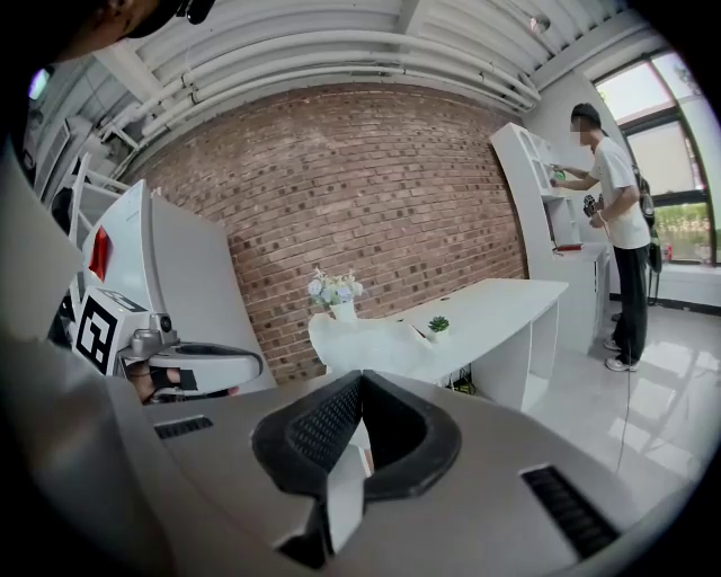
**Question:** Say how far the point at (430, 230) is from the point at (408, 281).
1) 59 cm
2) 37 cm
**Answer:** 2

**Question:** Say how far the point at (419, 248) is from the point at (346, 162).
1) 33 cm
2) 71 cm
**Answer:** 2

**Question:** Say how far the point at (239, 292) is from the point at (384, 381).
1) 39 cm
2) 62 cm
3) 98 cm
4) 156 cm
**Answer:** 3

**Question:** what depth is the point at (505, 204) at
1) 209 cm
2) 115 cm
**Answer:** 2

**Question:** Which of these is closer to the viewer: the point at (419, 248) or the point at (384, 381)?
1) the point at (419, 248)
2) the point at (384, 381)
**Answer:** 2

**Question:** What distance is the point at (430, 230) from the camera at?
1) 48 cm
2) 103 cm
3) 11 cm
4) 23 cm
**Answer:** 2

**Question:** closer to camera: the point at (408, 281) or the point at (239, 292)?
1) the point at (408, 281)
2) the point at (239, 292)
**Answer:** 2

